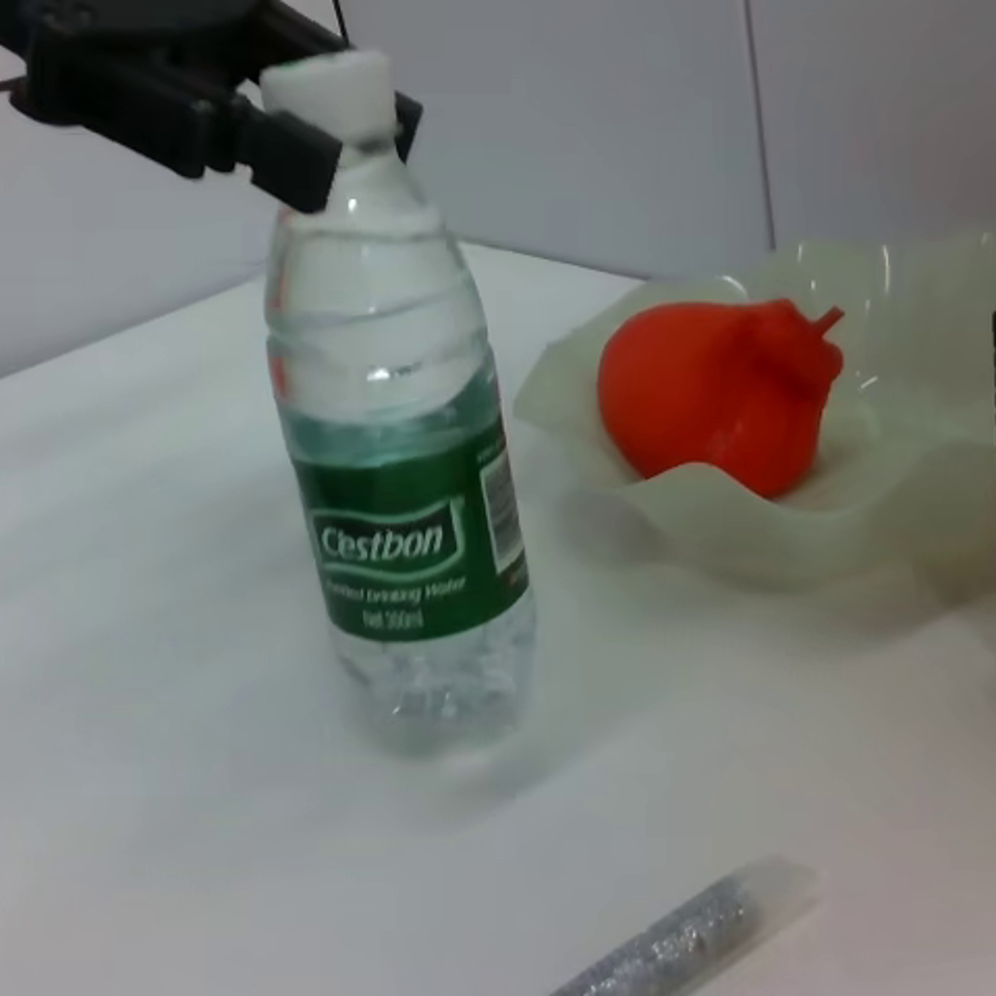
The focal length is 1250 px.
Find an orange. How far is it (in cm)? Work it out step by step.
Position in the image: (718, 393)
Opposite edges: (601, 369), (824, 406)
Span in pixels = √((824 - 601)² + (406 - 369)²) = 226 px
Real span ≈ 8.3 cm
Depth = focal length · real span / span in pixels = 1250 · 8.3 / 226 = 45.9 cm
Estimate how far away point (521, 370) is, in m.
0.653
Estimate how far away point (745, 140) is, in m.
0.607
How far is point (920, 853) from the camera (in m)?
0.314
